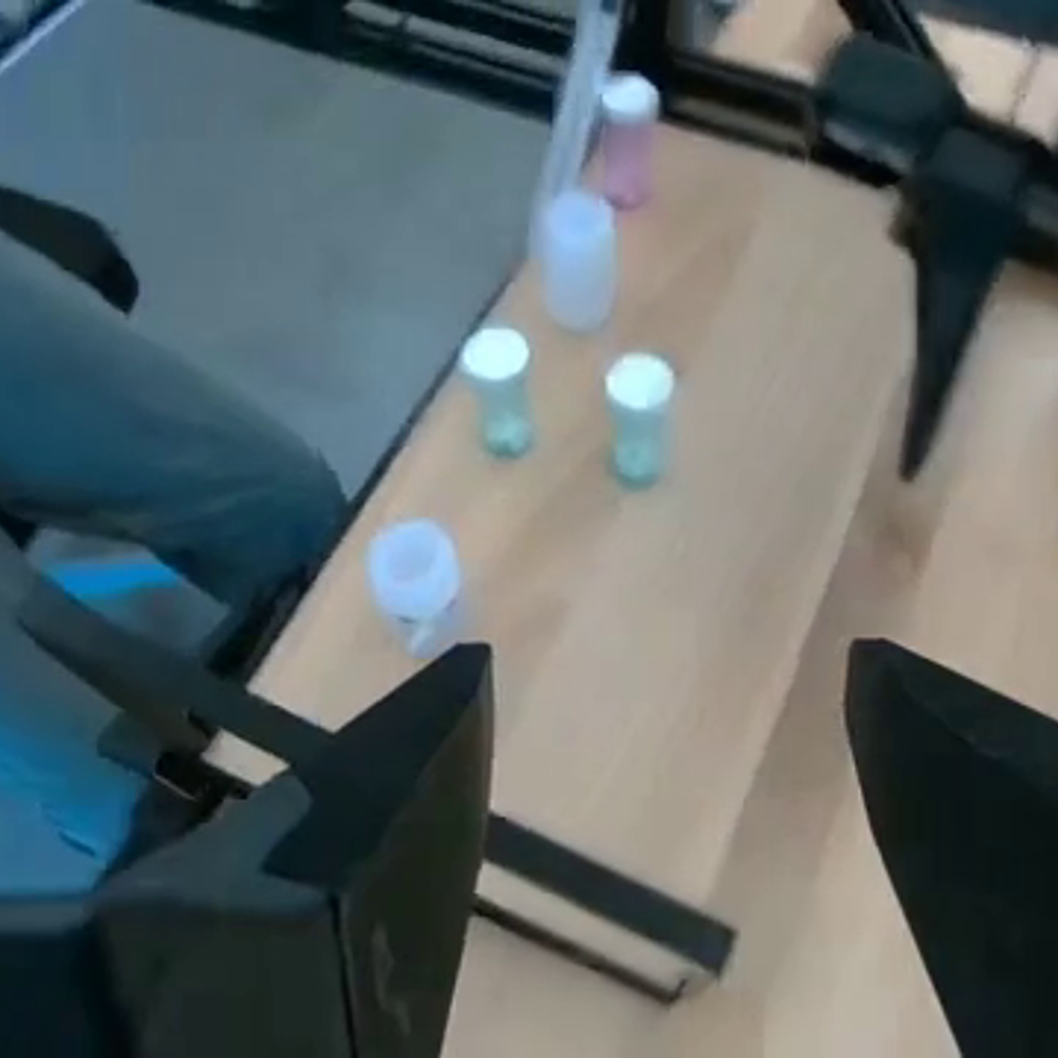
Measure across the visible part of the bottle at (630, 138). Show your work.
True size ≈ 6.6 cm
Edges: (630, 74), (630, 207)
Size in pixels = 207 − 74 = 133 px
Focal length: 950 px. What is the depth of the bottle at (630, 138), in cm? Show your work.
Depth = focal length × true size / size in pixels = 950 × 6.6 / 133 = 47.1 cm
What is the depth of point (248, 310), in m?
1.643
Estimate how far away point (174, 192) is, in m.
1.802
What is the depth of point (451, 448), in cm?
43.3
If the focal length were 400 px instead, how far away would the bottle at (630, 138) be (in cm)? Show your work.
Depth = focal length × true size / size in pixels = 400 × 6.6 / 133 = 19.8 cm
